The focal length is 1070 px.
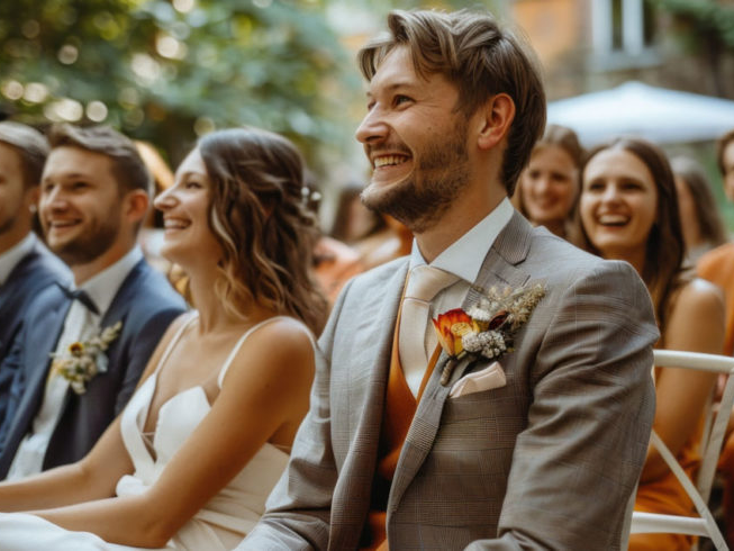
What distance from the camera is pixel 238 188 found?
347cm

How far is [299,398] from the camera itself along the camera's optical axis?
3.15 metres

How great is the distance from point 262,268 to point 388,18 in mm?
1254

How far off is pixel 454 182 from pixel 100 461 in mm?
1709

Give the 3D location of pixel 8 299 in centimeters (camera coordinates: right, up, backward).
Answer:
(-147, -10, -440)

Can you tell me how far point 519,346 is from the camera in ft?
6.80

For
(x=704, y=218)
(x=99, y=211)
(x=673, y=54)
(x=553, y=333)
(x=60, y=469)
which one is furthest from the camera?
(x=673, y=54)

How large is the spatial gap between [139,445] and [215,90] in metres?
8.43

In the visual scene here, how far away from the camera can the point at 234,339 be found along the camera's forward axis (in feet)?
11.0

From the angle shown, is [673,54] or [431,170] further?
[673,54]

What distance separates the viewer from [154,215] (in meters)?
6.99

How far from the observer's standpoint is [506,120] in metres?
2.26

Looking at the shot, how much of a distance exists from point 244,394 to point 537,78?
1280 mm

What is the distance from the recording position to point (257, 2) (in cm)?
1173

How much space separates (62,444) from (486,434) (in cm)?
217

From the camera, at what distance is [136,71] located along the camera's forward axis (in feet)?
36.1

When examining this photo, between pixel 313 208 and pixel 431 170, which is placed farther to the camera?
pixel 313 208

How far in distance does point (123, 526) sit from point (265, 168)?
1.26 m

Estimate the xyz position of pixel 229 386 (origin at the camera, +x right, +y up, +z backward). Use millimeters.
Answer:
(-393, -317, -3070)

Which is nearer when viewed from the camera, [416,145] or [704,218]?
[416,145]

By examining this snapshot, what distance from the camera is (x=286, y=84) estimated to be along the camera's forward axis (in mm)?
11891

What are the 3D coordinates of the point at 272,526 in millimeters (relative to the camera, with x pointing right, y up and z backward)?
(-212, -563, -2400)

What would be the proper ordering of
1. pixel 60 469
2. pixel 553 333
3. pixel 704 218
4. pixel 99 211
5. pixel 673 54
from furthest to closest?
pixel 673 54, pixel 704 218, pixel 99 211, pixel 60 469, pixel 553 333
